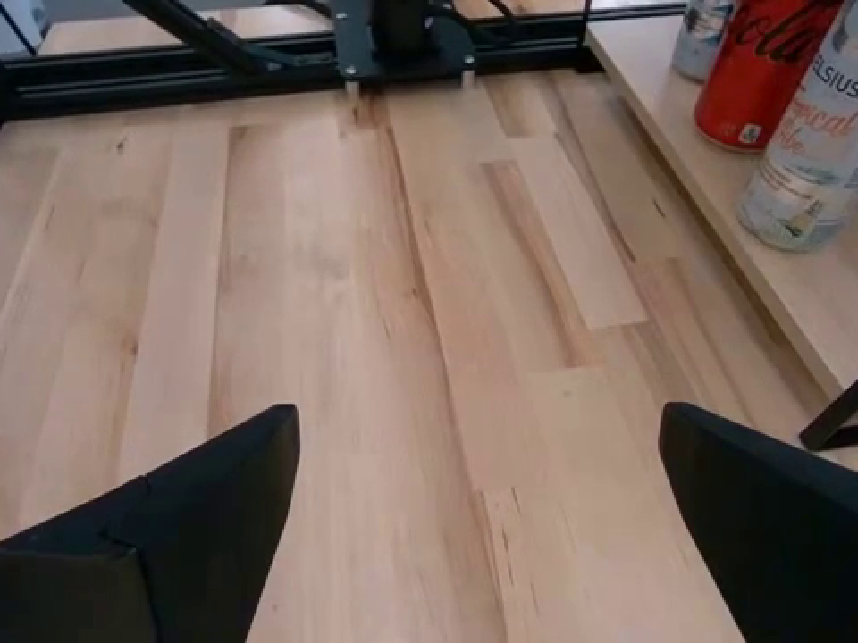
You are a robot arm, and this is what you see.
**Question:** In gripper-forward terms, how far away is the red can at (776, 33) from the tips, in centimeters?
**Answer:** 28.0 cm

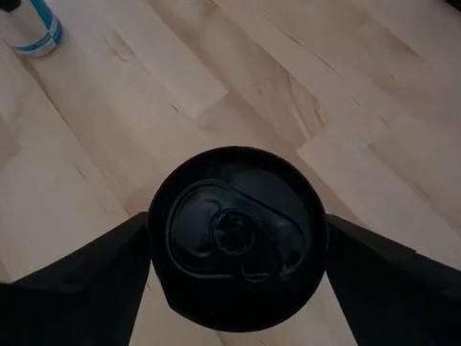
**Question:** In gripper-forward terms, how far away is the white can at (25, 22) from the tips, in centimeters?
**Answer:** 21.0 cm

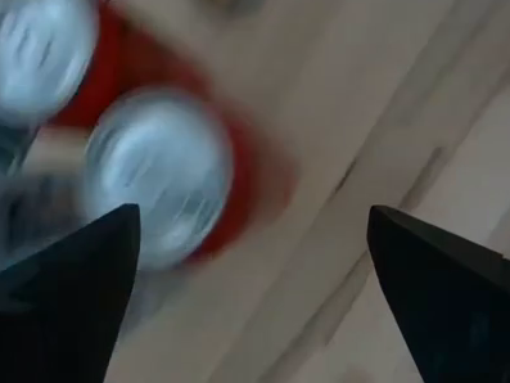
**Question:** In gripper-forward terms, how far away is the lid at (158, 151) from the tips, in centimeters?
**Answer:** 3.1 cm

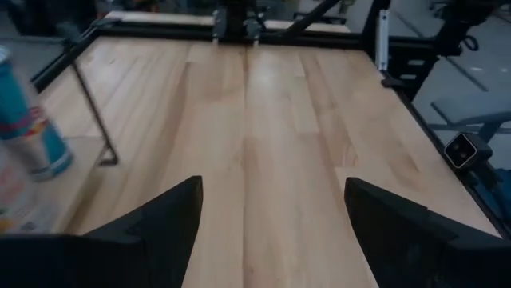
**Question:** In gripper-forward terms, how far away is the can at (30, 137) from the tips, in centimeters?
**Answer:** 14.7 cm

